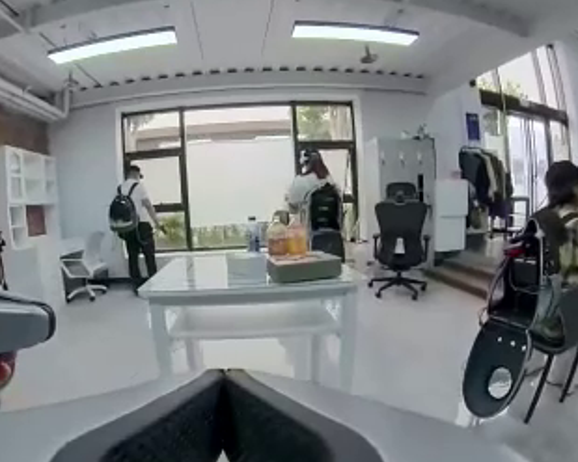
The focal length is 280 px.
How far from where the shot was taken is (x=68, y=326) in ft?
6.908

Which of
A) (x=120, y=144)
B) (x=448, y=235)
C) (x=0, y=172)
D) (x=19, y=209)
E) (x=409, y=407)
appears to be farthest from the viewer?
(x=448, y=235)

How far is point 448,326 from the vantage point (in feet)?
7.478

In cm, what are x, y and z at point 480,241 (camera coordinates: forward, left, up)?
(439.7, -316.9, -15.6)

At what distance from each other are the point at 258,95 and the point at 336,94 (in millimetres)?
1207

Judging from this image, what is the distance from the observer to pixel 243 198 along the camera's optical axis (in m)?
4.190

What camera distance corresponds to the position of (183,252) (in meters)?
4.061

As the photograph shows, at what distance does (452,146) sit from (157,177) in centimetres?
472.1

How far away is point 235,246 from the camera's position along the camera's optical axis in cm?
423.9

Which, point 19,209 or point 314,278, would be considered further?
point 19,209

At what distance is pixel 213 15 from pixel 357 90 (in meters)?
2.540

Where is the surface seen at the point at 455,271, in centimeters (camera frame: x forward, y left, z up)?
(358.0, -221.8, -51.2)

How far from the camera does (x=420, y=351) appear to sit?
1938mm

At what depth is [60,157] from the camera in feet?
10.639

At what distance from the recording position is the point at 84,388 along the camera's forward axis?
1302 mm

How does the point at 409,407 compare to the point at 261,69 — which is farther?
the point at 261,69

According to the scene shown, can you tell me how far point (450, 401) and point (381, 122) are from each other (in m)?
3.924

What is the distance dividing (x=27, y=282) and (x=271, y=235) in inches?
115.15

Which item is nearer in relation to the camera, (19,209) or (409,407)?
(409,407)

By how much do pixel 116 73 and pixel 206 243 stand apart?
2.769 meters

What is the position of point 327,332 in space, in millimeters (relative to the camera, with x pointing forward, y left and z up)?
(1082, -158, -396)

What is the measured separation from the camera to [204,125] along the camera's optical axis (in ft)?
13.026

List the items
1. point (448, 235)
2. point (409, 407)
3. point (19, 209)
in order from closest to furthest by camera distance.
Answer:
1. point (409, 407)
2. point (19, 209)
3. point (448, 235)
